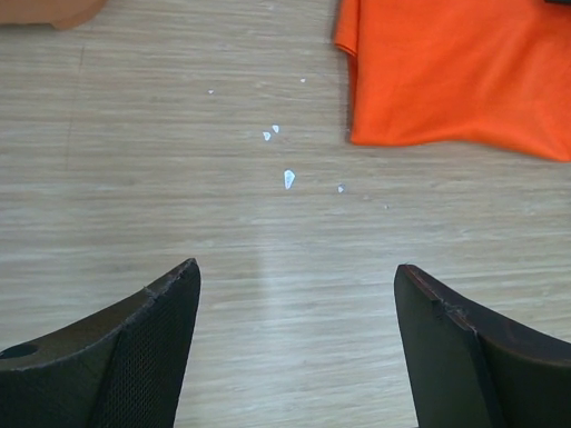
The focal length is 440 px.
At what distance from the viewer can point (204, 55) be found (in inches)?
14.82

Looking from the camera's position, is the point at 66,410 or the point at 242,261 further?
the point at 242,261

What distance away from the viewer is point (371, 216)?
386 mm

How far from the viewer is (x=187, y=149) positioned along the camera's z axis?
14.41 inches

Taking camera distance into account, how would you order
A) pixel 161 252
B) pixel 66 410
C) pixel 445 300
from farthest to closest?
pixel 161 252
pixel 445 300
pixel 66 410

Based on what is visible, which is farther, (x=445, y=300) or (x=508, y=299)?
(x=508, y=299)

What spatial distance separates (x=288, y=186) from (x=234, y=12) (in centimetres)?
15.9

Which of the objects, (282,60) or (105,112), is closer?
(105,112)

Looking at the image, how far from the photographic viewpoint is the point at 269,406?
1.168 ft

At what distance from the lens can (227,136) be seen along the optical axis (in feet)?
1.222

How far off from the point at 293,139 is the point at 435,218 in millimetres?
150

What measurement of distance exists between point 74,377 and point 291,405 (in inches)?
12.65

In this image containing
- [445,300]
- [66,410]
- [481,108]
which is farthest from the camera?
[481,108]

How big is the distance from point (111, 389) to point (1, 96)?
0.346m

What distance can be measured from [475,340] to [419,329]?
0.037m

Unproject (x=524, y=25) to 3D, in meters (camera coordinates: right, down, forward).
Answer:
(0.232, -0.184, 0.410)

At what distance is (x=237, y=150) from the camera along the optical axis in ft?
1.223

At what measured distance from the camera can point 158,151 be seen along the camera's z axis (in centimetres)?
36.2

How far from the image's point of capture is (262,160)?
37.5cm

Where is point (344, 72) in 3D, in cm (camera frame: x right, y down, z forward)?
(5.4, -12.9, 39.6)

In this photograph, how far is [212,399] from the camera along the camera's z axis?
13.75 inches

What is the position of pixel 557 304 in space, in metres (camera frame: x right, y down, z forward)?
(0.266, 0.088, 0.409)

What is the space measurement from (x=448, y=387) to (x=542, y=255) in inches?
15.10
